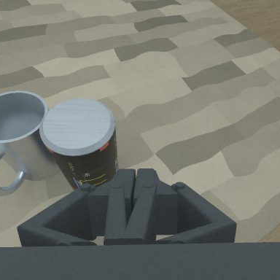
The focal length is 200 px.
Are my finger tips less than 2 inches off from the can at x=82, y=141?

no

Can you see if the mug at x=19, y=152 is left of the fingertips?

yes

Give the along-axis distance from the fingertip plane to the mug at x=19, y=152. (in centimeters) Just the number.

8.7

